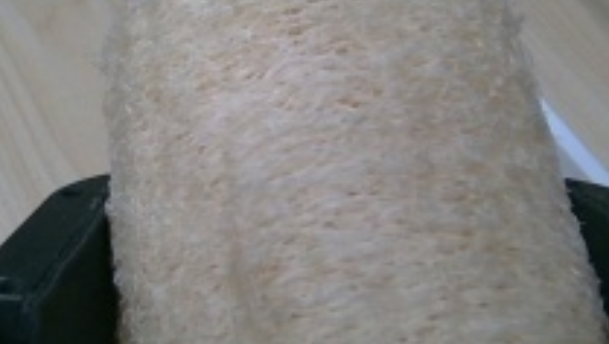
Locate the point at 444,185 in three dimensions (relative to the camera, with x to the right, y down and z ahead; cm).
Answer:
(1.5, 0.1, 7.0)

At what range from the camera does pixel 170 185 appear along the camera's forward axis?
75 mm

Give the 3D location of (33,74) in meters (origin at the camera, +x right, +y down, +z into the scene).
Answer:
(-0.093, -0.034, 0.214)

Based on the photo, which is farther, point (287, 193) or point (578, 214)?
point (578, 214)

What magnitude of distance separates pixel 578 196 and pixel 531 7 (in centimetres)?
17.3

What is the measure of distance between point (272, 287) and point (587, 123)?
0.185 metres

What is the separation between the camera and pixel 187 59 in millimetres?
77

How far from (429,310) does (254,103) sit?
3.0 cm

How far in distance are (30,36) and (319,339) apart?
0.651 feet

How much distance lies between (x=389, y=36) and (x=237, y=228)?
29 millimetres

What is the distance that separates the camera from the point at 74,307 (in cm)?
7.3

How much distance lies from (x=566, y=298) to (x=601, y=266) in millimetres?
15

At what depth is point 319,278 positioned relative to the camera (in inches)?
2.55

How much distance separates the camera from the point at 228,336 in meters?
0.067

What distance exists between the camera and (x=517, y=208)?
73 mm

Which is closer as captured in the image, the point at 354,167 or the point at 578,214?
the point at 354,167

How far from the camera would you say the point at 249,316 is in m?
0.066

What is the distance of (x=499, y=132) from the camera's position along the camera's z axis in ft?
0.250

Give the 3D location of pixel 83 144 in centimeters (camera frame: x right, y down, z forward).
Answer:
(-7.2, -0.9, 20.2)

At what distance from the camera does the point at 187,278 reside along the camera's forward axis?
71 millimetres
